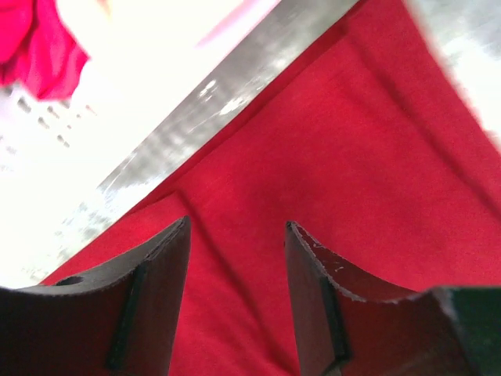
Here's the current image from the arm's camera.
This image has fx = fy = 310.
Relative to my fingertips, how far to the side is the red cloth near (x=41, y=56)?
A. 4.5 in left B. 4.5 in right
A.
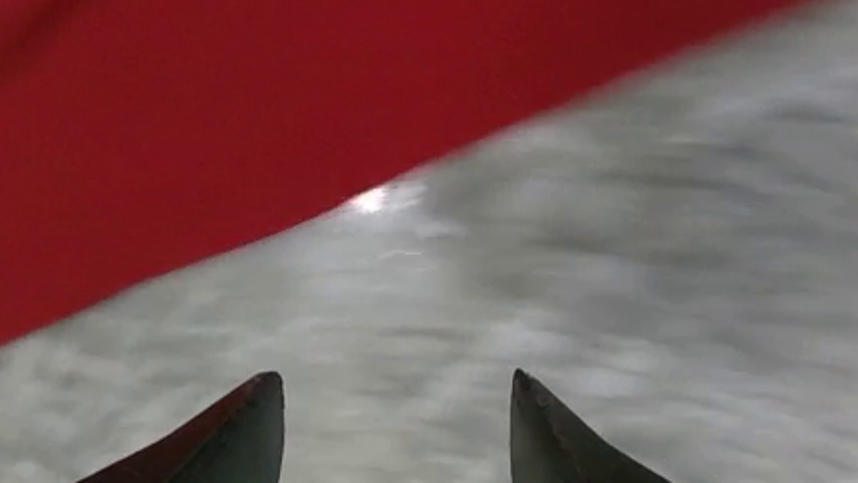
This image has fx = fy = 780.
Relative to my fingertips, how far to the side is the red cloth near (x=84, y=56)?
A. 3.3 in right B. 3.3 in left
B.
